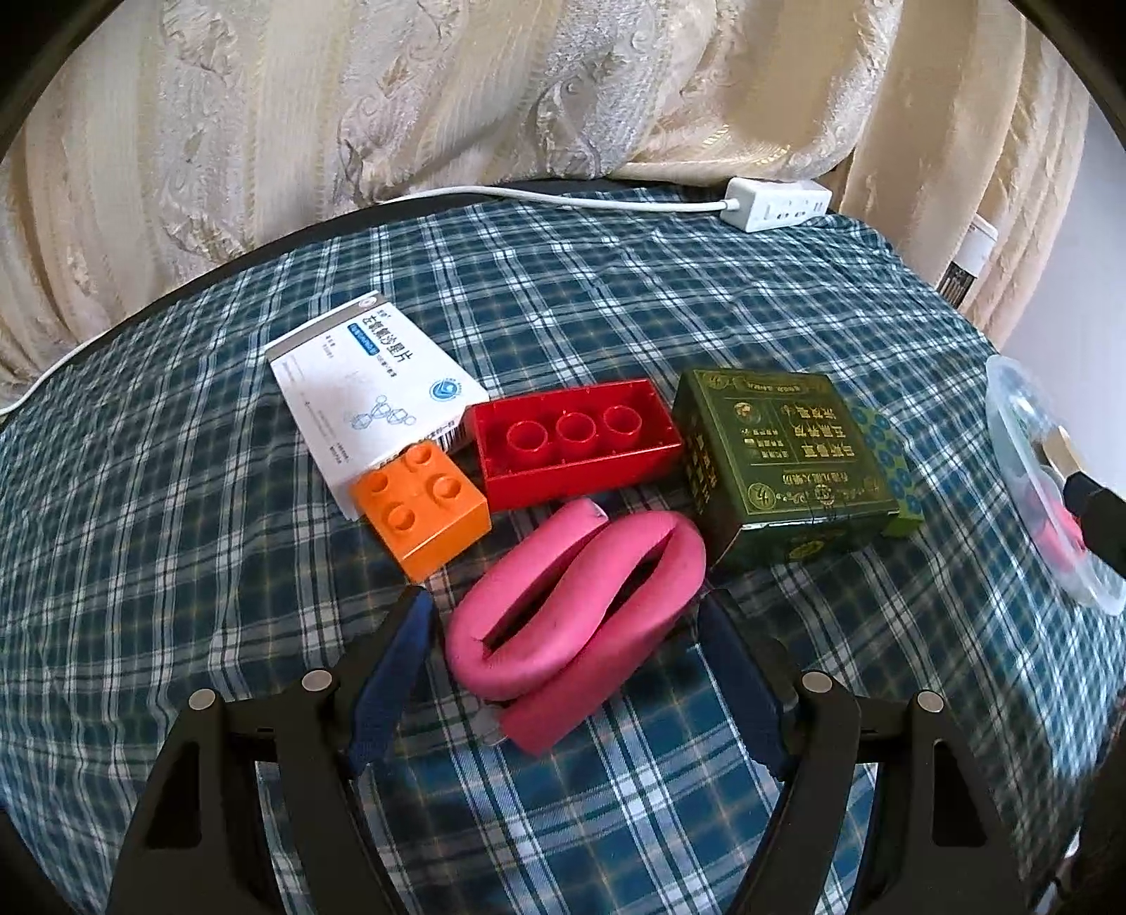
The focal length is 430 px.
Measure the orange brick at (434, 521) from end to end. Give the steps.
True size ≈ 3.5 cm
Opposite edges: (392, 462), (458, 554)
Apparent size = √((458 − 392)² + (554 − 462)²) = 113 px
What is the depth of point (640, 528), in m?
0.118
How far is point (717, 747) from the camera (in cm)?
10.1
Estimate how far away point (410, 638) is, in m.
0.094
